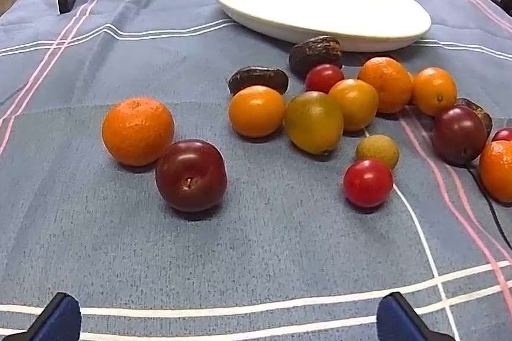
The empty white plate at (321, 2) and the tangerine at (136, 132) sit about 34.4 cm from each other.
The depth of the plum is 17.9 cm.
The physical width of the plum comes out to 3.7 cm.
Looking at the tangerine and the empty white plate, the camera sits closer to the tangerine.
